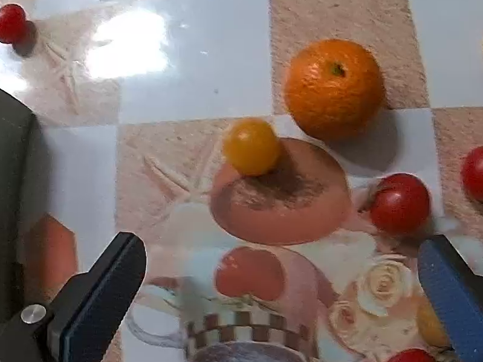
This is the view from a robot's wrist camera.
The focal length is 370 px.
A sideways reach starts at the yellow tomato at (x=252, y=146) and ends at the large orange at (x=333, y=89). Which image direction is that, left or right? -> Right
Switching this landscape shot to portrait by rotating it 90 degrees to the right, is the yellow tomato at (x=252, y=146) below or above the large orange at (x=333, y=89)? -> Above
